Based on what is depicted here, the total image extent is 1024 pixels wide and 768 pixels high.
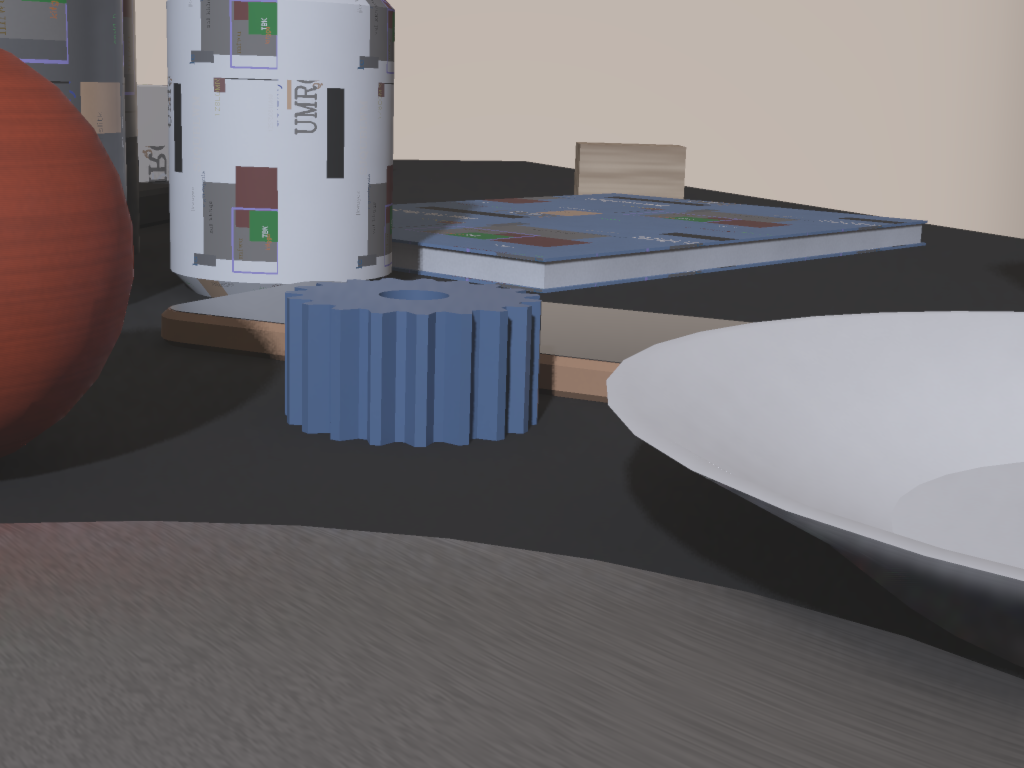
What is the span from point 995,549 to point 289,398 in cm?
12.5

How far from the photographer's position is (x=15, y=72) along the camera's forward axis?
20.2cm

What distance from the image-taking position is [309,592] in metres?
0.137

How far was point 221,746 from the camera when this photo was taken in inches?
4.65

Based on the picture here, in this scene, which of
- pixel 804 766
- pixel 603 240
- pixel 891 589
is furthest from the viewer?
pixel 603 240

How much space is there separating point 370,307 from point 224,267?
159 mm

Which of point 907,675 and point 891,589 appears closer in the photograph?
point 907,675

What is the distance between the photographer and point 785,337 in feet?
0.792

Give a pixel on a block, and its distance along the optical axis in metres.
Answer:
(630, 169), 0.749 metres

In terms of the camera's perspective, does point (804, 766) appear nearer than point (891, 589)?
Yes

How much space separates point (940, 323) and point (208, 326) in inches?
6.19

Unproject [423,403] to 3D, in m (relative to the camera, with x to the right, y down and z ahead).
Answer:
(-0.015, 0.003, 0.243)

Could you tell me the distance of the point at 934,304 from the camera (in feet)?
1.430

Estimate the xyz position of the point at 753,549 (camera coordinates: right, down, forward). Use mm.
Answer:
(32, 22, 195)

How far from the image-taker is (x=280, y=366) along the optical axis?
0.310 metres

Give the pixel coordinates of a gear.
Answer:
(412, 360)

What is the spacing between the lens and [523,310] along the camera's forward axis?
0.252 metres

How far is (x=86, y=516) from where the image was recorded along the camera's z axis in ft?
0.657

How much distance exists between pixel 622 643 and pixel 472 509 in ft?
0.277
